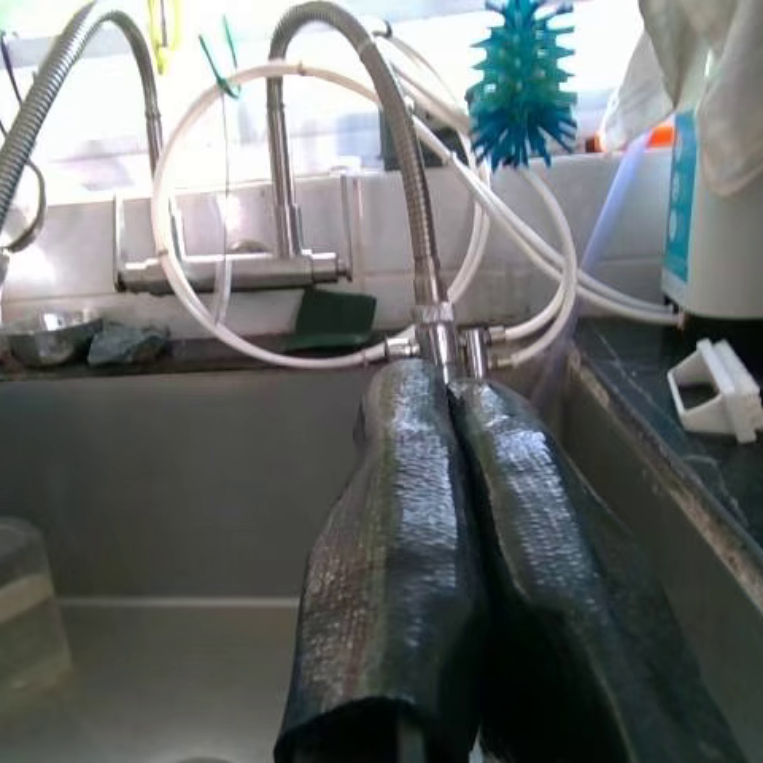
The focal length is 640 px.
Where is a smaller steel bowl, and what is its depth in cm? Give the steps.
Pixel: (43, 340)
Opposite edges: (10, 347), (100, 328)
Span in pixels = √((100 - 10)² + (347 - 328)²) = 92 px
True span ≈ 7.6 cm
Depth = focal length × true span / span in pixels = 640 × 7.6 / 92 = 52.9 cm
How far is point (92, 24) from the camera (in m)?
0.365
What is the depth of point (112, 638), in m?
0.536
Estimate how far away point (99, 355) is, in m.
0.510
